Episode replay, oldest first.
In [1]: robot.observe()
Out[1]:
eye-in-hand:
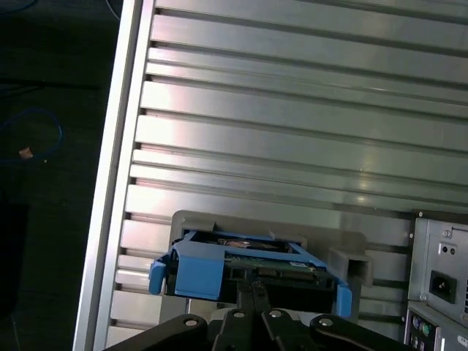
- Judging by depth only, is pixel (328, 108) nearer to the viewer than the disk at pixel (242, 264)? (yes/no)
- No
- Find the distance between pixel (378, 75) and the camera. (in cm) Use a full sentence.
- Pixel (378, 75) appears at a camera distance of 33 cm.
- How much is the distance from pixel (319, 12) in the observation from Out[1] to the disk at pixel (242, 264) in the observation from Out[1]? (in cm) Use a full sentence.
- The Euclidean distance from pixel (319, 12) in the observation from Out[1] to the disk at pixel (242, 264) in the observation from Out[1] measures 31 cm.
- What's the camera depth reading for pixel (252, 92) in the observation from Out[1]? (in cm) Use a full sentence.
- The distance between the camera and pixel (252, 92) in the observation from Out[1] comes out to 33 cm.
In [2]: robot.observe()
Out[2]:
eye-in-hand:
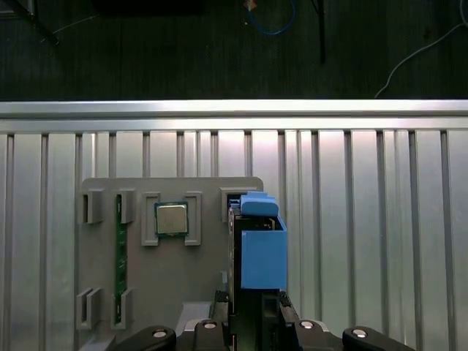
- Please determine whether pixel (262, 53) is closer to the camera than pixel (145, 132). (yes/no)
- No
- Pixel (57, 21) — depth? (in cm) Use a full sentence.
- The scene depth at pixel (57, 21) is 115 cm.
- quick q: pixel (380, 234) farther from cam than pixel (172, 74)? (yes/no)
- No
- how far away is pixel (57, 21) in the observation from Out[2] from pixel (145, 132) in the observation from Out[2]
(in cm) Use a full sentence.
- The vector from pixel (145, 132) in the observation from Out[2] to pixel (57, 21) in the observation from Out[2] has a length of 117 cm.
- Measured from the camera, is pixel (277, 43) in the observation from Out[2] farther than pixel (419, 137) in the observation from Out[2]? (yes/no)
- Yes
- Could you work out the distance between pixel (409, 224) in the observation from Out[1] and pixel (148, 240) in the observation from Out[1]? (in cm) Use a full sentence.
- From pixel (409, 224) in the observation from Out[1] to pixel (148, 240) in the observation from Out[1] it is 30 cm.
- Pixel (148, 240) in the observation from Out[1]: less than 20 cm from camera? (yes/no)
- No
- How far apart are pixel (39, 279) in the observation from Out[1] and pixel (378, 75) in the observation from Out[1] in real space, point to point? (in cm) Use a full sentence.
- The straight-line distance between pixel (39, 279) in the observation from Out[1] and pixel (378, 75) in the observation from Out[1] is 131 cm.
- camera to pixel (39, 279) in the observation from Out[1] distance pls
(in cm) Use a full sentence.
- Pixel (39, 279) in the observation from Out[1] sits 111 cm from the camera.
